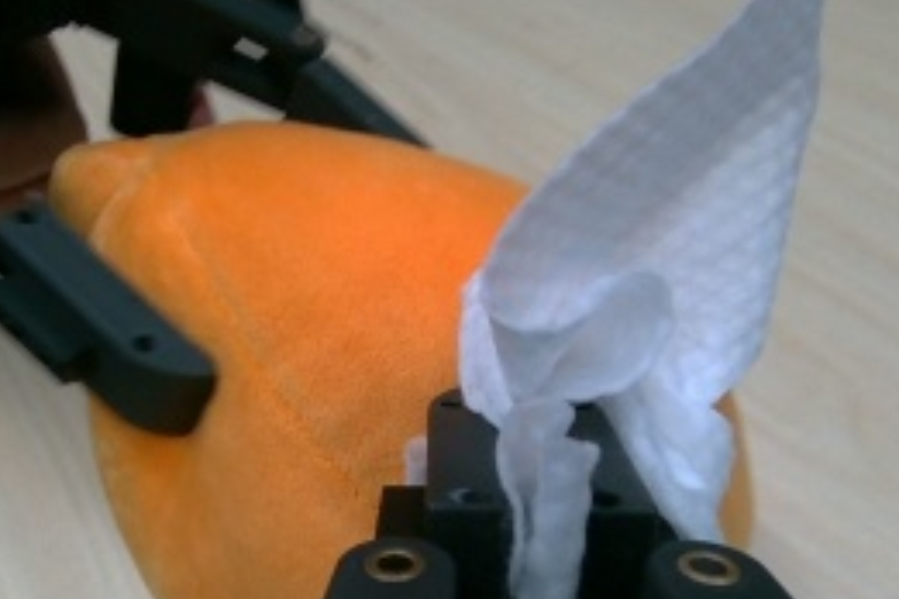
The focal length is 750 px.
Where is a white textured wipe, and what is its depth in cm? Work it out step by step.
Position in the image: (618, 294)
Edges: (463, 348), (712, 403)
Span in the image = sqrt((712 - 463)^2 + (403 - 348)^2) = 255 px
True span ≈ 3.4 cm
Distance = focal length * true span / span in the image = 750 * 3.4 / 255 = 10.0 cm
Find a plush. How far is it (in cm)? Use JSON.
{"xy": [297, 235], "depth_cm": 12.2}
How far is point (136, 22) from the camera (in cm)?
17.8
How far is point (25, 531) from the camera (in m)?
0.21
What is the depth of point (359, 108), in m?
0.18
